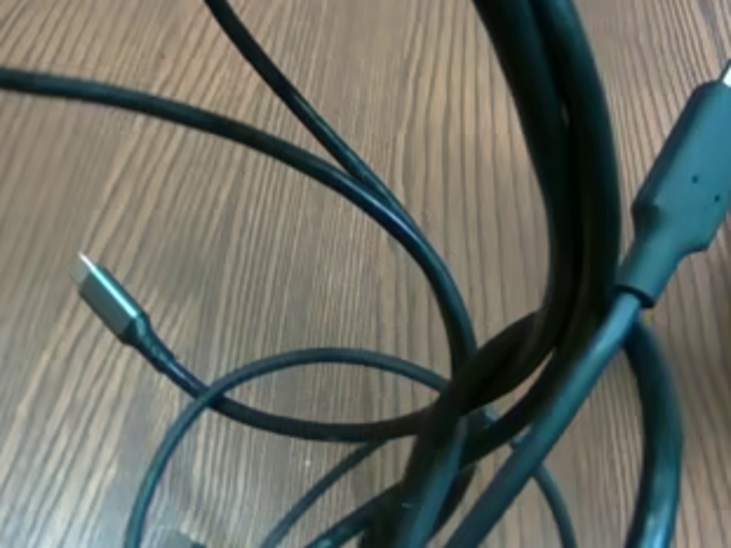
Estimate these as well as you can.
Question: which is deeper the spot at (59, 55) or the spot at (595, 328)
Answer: spot at (59, 55)

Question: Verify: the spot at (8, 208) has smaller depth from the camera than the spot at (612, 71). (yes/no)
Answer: Yes.

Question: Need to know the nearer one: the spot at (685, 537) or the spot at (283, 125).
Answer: spot at (685, 537)

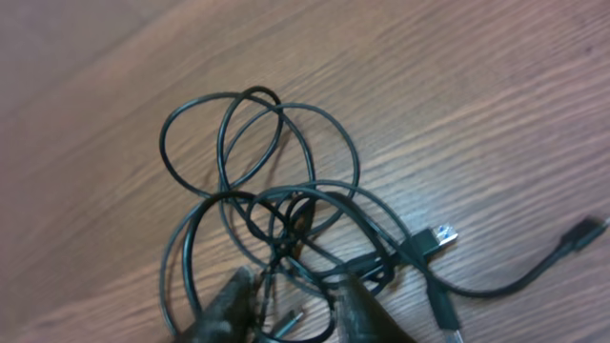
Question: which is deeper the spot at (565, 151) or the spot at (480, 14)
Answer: spot at (480, 14)

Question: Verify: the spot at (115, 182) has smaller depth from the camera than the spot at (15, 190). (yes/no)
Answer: Yes.

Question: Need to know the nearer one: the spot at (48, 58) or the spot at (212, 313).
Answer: spot at (212, 313)

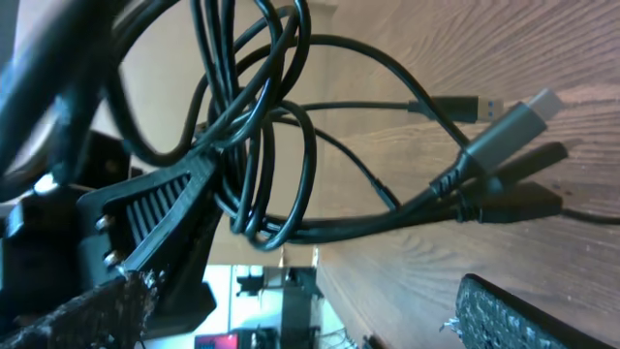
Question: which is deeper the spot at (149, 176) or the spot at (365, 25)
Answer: spot at (365, 25)

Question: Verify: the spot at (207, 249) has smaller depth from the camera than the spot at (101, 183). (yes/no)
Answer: Yes.

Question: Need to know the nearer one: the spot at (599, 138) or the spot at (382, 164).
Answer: spot at (599, 138)

